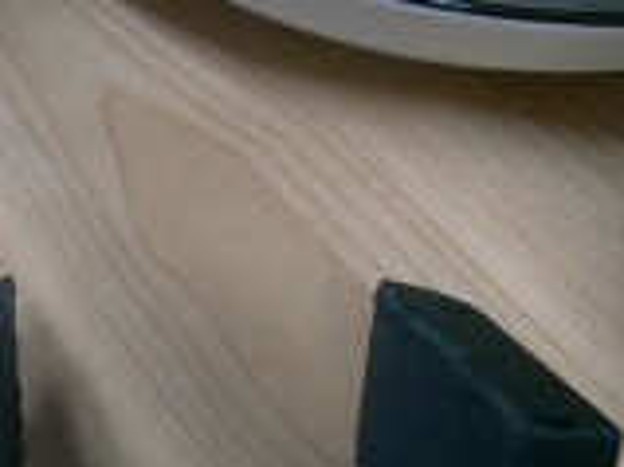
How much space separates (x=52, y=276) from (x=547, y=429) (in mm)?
71

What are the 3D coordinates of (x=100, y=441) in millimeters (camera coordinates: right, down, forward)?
(-27, 26, 104)

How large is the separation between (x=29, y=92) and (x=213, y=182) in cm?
3.5

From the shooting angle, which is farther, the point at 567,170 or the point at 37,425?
the point at 567,170

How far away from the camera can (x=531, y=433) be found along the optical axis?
7.1cm

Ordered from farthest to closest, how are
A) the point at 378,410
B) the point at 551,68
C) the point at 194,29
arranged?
the point at 194,29, the point at 551,68, the point at 378,410

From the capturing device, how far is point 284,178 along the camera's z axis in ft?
0.44

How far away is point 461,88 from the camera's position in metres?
0.15

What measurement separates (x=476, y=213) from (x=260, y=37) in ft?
0.16

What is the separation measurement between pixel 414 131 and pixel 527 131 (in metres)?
0.02

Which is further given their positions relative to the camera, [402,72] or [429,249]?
[402,72]

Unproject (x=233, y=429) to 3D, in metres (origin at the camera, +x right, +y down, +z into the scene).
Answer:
(-0.010, 0.025, 0.109)

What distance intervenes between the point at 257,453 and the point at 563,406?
0.146 feet

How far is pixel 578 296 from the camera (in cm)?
13.2

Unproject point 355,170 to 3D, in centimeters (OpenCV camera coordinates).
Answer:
(0.6, -1.0, 13.9)

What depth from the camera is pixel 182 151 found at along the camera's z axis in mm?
135

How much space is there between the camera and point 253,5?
12.6 centimetres

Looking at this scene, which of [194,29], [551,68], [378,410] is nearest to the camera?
[378,410]

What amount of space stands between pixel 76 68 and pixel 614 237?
0.09m

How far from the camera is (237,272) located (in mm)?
123

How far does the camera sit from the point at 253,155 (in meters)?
0.14

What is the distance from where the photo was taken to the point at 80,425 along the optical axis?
0.343 feet
